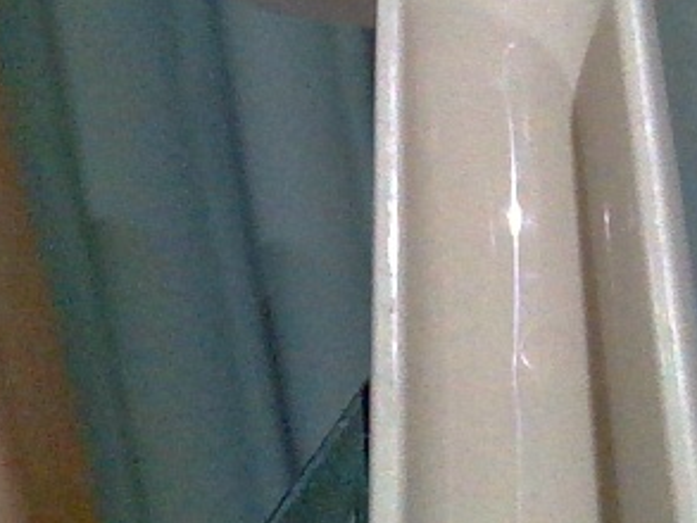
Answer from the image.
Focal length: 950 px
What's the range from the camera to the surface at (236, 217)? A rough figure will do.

80 centimeters

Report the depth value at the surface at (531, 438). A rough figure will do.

9 centimeters

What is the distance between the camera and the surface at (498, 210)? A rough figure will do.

10 centimeters

